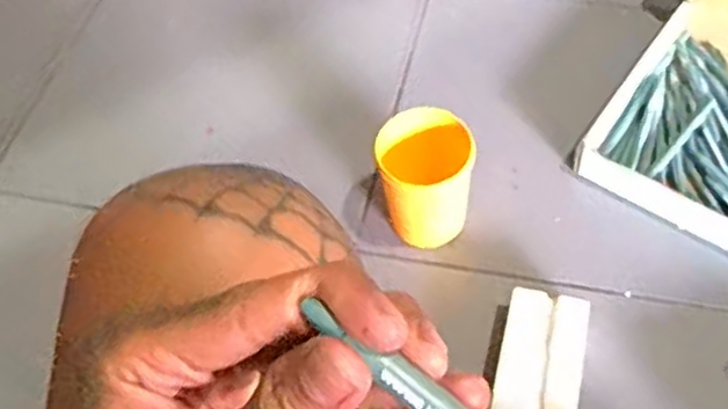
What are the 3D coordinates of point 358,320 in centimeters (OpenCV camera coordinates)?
(0.0, 2.9, 20.3)

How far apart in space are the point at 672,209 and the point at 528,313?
20.0cm

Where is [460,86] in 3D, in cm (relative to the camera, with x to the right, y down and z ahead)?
(11.4, -13.5, 89.3)

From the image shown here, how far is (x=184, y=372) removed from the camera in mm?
225

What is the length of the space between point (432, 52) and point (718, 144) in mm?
339

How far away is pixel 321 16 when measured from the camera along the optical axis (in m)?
0.95

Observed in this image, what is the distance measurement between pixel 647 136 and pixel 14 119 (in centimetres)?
65.8

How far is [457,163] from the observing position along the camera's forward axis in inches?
27.53

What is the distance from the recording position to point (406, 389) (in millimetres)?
206

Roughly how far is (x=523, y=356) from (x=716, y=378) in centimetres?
17.1

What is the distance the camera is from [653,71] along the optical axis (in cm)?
83.5

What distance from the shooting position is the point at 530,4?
0.94 meters

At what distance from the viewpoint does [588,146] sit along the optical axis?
807 mm

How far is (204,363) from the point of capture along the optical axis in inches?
8.77

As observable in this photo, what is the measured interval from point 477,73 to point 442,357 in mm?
723

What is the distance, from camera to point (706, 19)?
0.87 meters

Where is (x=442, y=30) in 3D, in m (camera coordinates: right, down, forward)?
(0.098, -0.209, 0.940)

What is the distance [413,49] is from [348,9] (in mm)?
95
